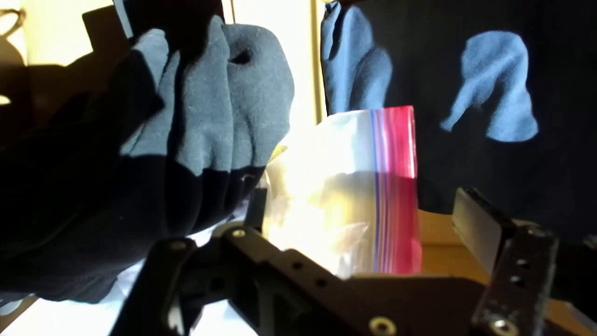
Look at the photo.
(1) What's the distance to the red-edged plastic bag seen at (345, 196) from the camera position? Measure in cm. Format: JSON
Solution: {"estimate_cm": 19}
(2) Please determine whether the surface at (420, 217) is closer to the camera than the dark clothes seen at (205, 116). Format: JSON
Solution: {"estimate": false}
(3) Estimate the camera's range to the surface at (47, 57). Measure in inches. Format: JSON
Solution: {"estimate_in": 22}
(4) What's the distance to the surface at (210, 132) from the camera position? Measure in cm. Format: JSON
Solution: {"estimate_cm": 18}
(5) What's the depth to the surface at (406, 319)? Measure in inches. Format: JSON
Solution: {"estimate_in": 3}
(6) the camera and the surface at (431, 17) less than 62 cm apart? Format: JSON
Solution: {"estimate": true}
